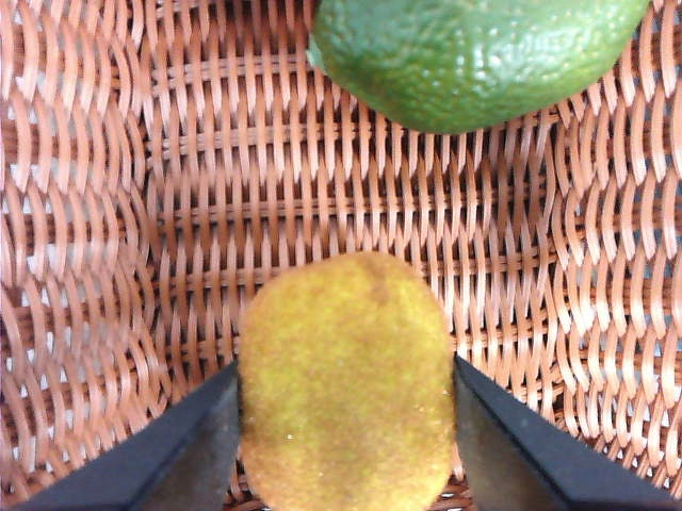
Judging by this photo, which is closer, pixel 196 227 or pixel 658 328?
pixel 658 328

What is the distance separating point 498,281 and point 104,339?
12.1 centimetres

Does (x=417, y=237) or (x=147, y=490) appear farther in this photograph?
(x=417, y=237)

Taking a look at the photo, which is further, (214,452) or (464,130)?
(464,130)

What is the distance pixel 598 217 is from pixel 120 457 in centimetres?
13.3

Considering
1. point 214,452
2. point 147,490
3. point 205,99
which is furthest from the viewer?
point 205,99

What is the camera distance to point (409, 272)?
0.405ft

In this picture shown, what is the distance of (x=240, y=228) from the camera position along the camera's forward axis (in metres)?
0.152

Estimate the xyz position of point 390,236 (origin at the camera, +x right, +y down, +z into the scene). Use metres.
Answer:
(0.013, -0.006, 0.155)

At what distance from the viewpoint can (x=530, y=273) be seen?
0.157m

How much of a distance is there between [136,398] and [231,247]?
5.5 centimetres

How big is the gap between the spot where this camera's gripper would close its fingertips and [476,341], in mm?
53

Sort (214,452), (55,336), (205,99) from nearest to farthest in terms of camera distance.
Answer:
(214,452)
(55,336)
(205,99)

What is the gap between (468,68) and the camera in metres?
0.108

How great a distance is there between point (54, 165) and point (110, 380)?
6.3cm

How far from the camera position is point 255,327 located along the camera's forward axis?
11.2 centimetres

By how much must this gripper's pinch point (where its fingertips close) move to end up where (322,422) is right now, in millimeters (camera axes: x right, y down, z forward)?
(-7, 6, -18)

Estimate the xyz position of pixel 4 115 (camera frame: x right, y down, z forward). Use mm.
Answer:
(-81, -33, 114)

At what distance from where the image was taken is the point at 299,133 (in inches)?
5.99

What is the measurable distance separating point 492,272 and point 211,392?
9.6 centimetres

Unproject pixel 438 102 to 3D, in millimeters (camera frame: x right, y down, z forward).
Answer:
(21, -36, 114)

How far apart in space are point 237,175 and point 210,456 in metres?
0.086

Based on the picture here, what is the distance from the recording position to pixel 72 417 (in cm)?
13.1

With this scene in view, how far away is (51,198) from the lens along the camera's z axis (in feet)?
0.409

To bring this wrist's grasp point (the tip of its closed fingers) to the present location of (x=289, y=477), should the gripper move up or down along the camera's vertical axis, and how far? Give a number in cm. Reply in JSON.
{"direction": "down", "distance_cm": 1.9}

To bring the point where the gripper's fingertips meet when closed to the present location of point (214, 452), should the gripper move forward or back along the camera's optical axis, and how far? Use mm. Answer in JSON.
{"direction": "back", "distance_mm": 25}

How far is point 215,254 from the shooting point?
0.153 m
